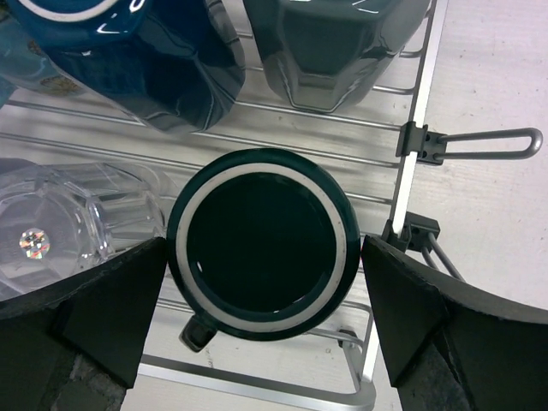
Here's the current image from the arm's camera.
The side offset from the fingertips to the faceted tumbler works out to 87mm left.
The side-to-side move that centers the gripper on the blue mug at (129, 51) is 45mm left.
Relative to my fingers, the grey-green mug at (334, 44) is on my right.
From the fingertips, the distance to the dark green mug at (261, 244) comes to 14mm.
